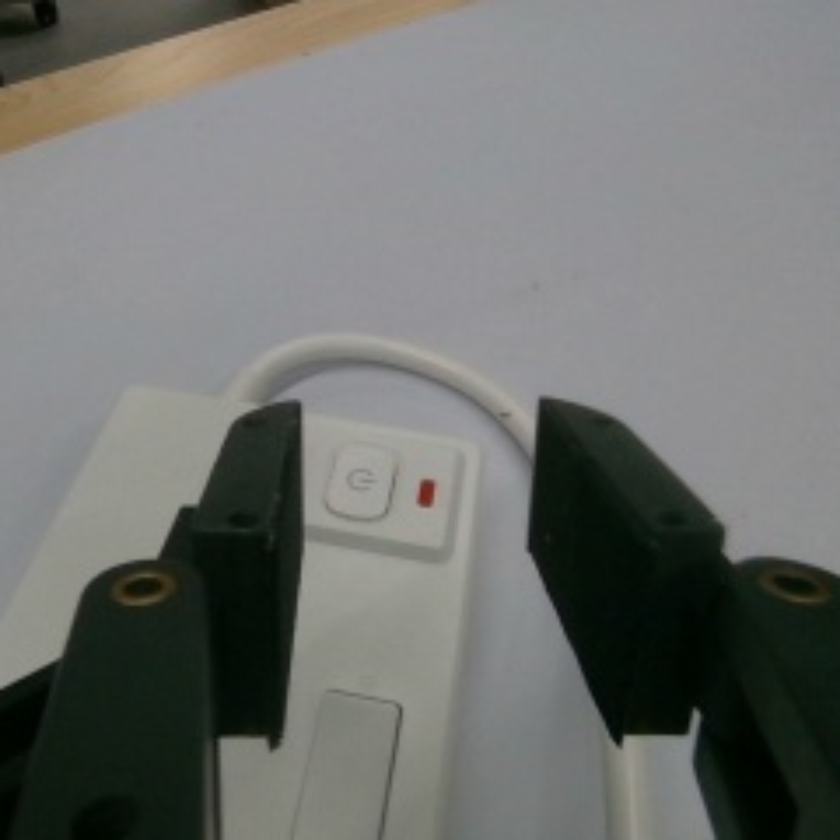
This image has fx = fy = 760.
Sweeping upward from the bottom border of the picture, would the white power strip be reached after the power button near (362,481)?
No
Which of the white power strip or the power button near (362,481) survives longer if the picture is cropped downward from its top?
The white power strip
